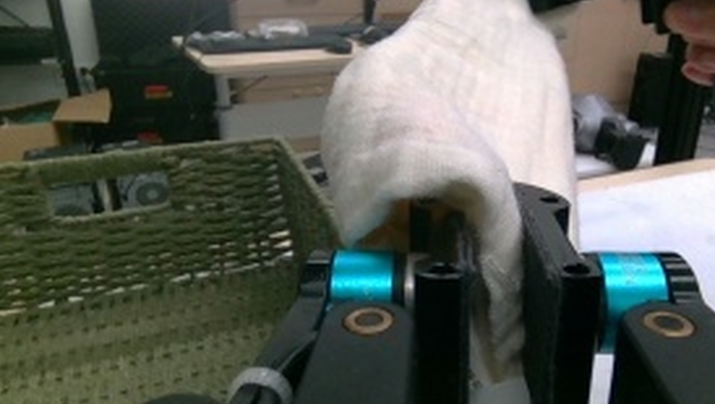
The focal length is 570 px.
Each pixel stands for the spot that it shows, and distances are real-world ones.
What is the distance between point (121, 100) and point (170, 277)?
2542 millimetres

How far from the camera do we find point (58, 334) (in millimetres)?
428

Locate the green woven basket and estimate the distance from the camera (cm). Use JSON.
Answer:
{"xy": [58, 272], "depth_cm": 45.2}

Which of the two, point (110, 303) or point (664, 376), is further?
point (110, 303)

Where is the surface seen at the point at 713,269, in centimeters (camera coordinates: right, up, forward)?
(32.6, -6.2, 48.0)

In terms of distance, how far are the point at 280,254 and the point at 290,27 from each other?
4.988 ft

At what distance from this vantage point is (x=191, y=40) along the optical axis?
1763mm

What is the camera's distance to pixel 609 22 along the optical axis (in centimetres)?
307.7

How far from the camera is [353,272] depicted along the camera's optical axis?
0.087 m

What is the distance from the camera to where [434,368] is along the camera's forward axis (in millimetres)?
82

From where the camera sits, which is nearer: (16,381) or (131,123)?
(16,381)

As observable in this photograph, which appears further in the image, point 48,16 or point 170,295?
point 48,16

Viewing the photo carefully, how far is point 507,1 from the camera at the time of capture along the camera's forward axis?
0.269 m

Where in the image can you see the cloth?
(463, 115)

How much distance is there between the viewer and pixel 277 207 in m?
0.486

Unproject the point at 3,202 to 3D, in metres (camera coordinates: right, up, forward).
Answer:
(-0.241, 0.000, 0.422)

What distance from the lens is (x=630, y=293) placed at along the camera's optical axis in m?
0.078

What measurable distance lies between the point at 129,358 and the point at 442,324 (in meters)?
0.369

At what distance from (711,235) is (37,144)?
247.3 centimetres
